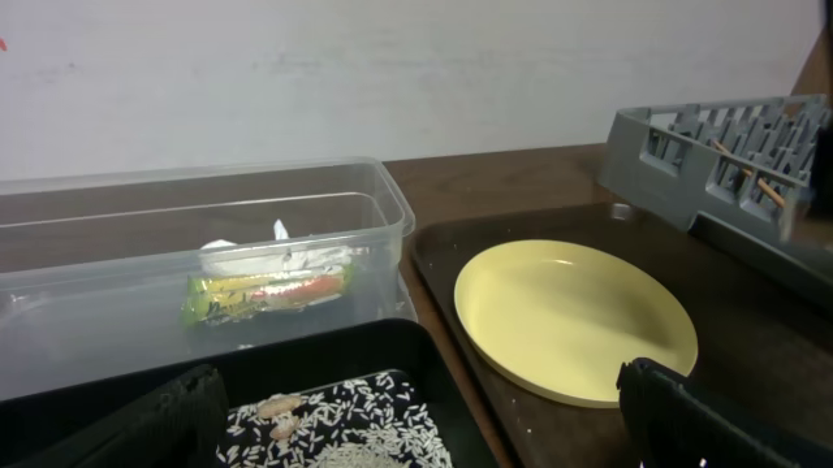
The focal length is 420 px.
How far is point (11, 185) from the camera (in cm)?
30.6
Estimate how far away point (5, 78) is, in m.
0.44
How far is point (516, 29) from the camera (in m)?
0.59
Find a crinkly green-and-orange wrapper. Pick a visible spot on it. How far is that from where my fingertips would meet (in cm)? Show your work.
Where the fingertips would meet: pixel (416, 384), depth ~ 9.5 cm
Crinkly green-and-orange wrapper: pixel (227, 299), depth ~ 25.8 cm
Ahead = object depth - fingertip depth = 25.8 - 9.5 = 16.3 cm
Right of the fingertips ~ -11.8 cm
Down from the fingertips ~ 0.6 cm
Total distance = sqrt(ahead**2 + right**2 + down**2) = sqrt(16.3**2 + (-11.8)**2 + 0.6**2) = 20.1 cm
